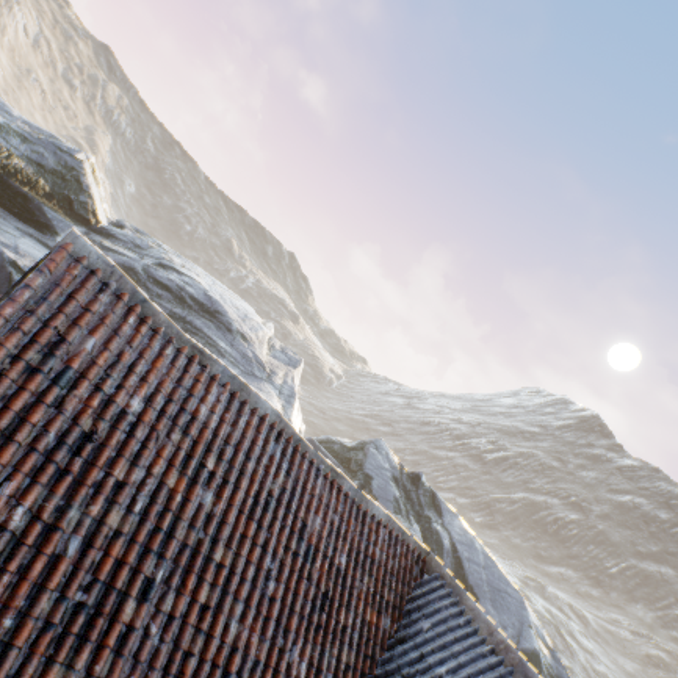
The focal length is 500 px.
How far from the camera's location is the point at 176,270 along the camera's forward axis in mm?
24336

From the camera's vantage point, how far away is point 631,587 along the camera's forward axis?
243ft

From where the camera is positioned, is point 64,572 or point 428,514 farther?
point 428,514

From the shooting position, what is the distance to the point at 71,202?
2319 centimetres

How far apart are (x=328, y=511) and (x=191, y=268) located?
75.5ft

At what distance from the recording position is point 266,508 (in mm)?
6358

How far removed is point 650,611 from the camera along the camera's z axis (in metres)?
70.7

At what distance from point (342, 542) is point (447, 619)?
223 cm

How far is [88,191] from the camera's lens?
23.6 m

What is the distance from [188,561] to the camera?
17.4 feet

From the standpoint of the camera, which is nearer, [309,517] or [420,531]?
[309,517]

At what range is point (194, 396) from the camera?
598 cm

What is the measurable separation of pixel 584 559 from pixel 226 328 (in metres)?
77.6

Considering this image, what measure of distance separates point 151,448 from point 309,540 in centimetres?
273

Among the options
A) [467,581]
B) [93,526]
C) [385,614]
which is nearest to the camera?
[93,526]

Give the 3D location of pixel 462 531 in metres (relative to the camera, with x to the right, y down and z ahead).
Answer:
(5.97, 9.38, 24.17)

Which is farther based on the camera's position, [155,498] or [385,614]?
[385,614]

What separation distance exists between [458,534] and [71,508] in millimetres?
22339

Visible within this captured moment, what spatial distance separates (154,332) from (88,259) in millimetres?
1059

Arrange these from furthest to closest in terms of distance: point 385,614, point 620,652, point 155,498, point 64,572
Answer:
point 620,652
point 385,614
point 155,498
point 64,572

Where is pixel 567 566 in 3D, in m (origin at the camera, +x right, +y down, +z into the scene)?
(34.73, 34.71, 76.14)

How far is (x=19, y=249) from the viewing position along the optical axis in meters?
17.1

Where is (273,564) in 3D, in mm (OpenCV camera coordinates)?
(-825, 2826, 6168)
